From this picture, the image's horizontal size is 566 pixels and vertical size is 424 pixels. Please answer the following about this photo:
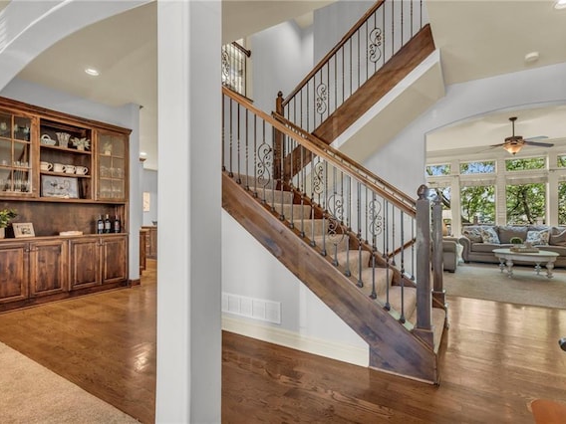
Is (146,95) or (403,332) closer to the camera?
(403,332)

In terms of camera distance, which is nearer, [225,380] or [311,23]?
[225,380]

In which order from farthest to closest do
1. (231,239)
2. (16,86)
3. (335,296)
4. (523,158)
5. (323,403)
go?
(523,158) > (16,86) > (231,239) > (335,296) > (323,403)

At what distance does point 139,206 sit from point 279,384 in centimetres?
406

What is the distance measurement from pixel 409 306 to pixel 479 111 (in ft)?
10.5

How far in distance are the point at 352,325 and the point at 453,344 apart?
109cm

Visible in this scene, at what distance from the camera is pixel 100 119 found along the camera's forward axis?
15.4 feet

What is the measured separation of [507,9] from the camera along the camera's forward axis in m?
2.71

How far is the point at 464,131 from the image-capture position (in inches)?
277

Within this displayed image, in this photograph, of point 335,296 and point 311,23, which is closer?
point 335,296

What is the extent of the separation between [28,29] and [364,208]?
4.32 metres

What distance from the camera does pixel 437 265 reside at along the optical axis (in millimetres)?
3188

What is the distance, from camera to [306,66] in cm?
629

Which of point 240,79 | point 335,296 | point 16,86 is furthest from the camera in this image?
point 240,79

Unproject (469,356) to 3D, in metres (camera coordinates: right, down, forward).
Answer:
(1.54, 1.19, 2.41)

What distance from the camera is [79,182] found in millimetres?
4600

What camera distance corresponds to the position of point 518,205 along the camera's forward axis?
809 cm

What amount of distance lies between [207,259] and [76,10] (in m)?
1.88

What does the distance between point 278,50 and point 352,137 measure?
8.76ft

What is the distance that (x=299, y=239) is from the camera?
2.56 m

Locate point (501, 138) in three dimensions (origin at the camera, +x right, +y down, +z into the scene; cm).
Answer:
(564, -189, 751)

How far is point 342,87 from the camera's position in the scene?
4.60 meters

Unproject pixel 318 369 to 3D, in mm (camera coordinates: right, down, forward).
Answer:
(266, 1175, 2215)
